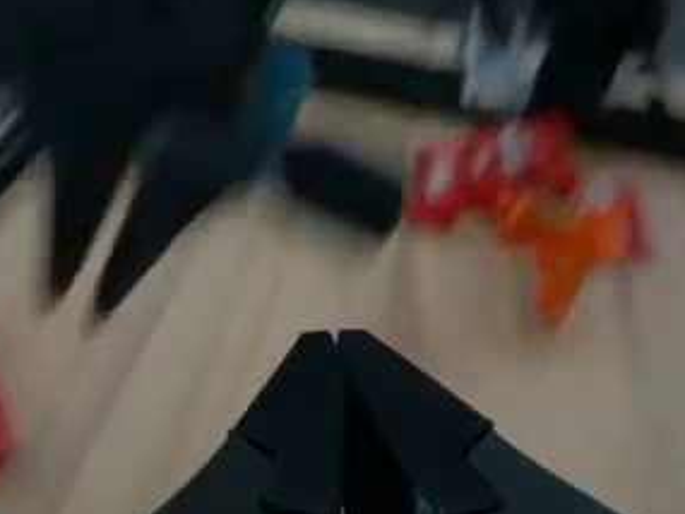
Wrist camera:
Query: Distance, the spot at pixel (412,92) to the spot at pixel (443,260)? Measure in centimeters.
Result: It's about 20.0cm.
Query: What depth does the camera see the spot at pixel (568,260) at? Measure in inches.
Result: The depth is 19.4in.
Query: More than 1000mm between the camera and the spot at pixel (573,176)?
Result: no
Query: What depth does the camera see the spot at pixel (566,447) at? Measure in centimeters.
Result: Its depth is about 39.4cm.
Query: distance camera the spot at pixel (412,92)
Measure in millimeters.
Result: 641mm from the camera.
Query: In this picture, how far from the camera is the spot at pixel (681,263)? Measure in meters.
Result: Its depth is about 0.537m.
